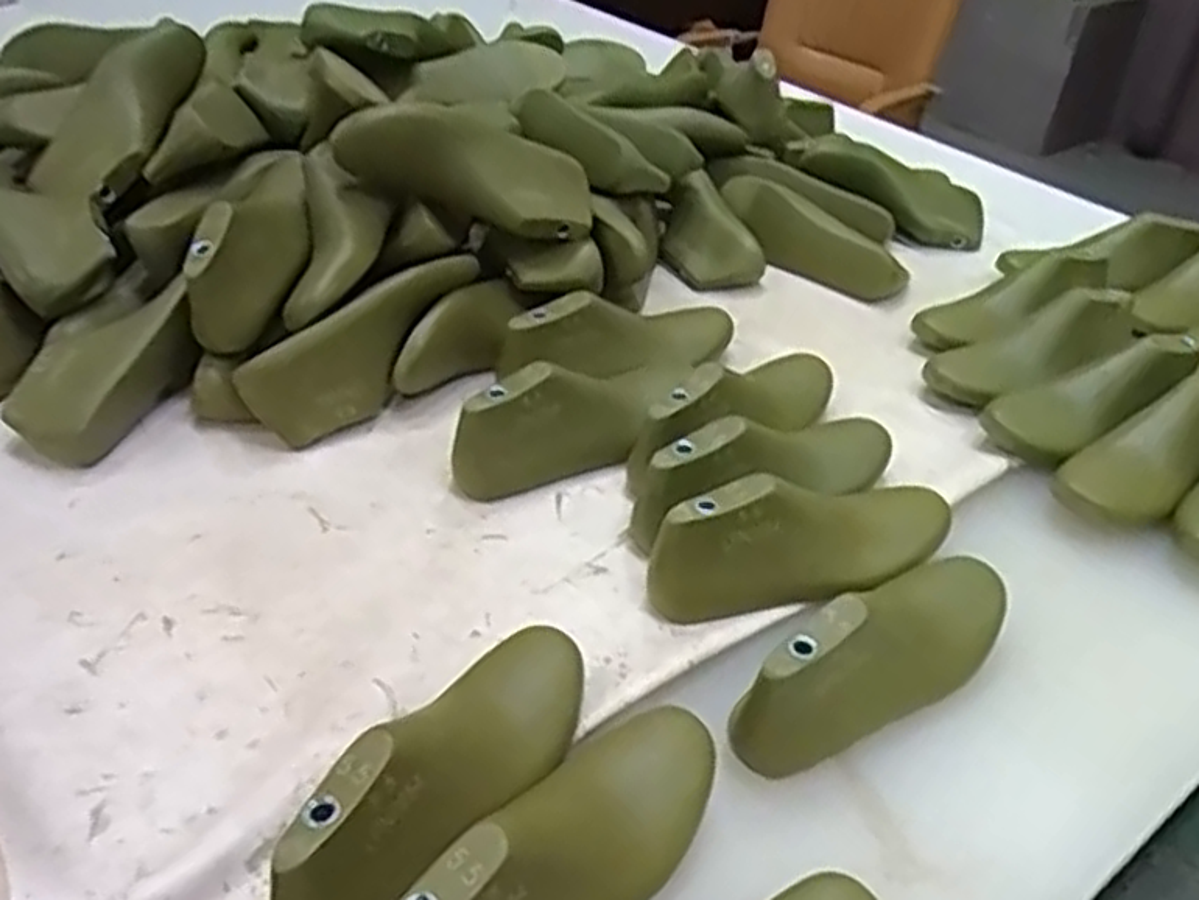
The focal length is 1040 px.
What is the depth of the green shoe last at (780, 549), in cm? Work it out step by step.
Endpoints: (648, 566), (949, 506)
Actual size ≈ 21.1 cm
Size in the image = √((949 − 648)² + (566 − 506)²) = 307 px
Depth = focal length × actual size ÷ size in the image = 1040 × 21.1 ÷ 307 = 71.5 cm
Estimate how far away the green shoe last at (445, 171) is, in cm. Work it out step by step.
Endpoints: (334, 128), (592, 214)
Actual size ≈ 22.9 cm
Size in the image = √((592 − 334)² + (214 − 128)²) = 272 px
Depth = focal length × actual size ÷ size in the image = 1040 × 22.9 ÷ 272 = 87.6 cm
